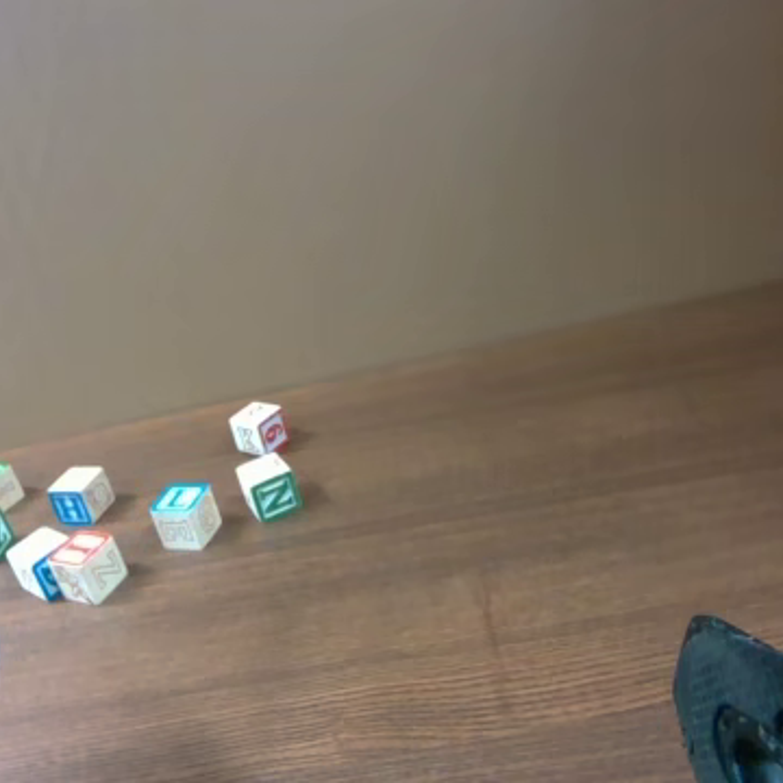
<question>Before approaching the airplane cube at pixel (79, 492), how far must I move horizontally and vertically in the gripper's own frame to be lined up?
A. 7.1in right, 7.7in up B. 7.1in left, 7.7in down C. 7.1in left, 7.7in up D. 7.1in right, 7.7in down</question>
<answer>B</answer>
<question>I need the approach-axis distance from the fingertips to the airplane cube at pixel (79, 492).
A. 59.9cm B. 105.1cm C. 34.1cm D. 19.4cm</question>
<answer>C</answer>
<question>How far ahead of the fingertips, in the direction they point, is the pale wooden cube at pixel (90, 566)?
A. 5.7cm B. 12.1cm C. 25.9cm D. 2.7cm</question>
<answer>C</answer>
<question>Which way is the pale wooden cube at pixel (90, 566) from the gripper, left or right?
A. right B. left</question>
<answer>B</answer>
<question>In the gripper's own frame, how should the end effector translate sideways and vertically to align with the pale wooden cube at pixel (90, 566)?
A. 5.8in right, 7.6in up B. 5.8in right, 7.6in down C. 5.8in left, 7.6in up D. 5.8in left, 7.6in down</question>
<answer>D</answer>
